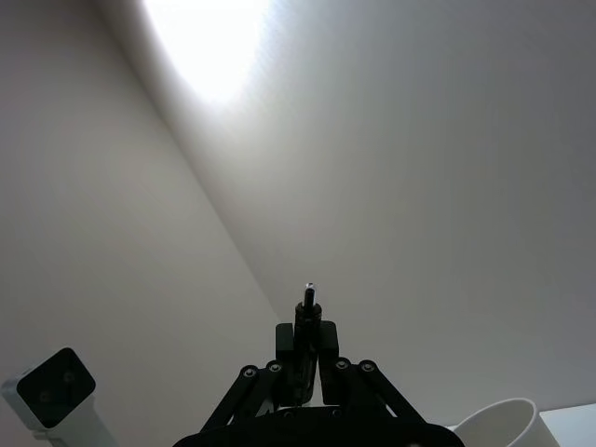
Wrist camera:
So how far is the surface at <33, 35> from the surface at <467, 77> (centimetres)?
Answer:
119.1 cm.
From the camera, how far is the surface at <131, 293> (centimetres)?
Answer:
89.1 cm.
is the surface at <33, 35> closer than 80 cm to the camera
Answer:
No.
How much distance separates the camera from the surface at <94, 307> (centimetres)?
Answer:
83.8 cm.
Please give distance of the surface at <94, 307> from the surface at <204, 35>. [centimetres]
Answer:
68.1 cm.
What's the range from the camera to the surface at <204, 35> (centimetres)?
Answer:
85.4 cm.
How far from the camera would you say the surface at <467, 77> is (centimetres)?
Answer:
43.3 cm.
